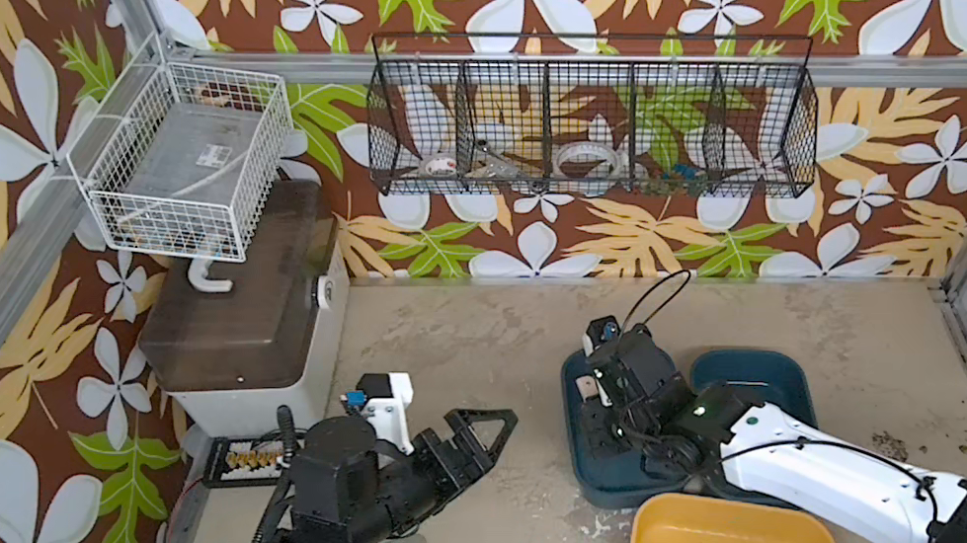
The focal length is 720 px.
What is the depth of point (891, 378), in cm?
109.1
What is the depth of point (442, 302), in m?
1.203
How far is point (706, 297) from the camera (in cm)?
121.8
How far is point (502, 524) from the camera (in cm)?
96.2
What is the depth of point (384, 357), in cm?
113.2
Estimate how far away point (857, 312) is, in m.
1.211
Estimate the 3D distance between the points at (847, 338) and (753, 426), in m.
0.640
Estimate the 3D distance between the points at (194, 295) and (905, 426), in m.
1.000
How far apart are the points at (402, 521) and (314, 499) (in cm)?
10.5
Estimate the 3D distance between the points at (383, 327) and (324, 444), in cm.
61.2
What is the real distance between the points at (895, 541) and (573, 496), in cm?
51.9
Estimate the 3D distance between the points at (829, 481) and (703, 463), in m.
0.105
